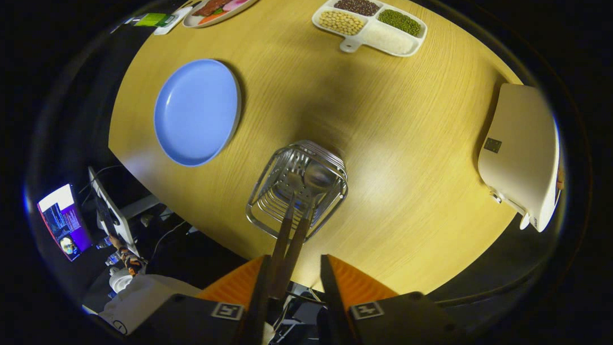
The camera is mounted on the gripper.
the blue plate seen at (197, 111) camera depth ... 26 centimetres
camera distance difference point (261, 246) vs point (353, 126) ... 9 centimetres
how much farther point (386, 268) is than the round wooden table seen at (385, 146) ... 5 centimetres
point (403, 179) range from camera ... 24 centimetres
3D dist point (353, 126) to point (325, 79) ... 8 centimetres
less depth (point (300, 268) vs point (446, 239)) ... point (446, 239)
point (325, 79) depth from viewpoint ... 22 centimetres
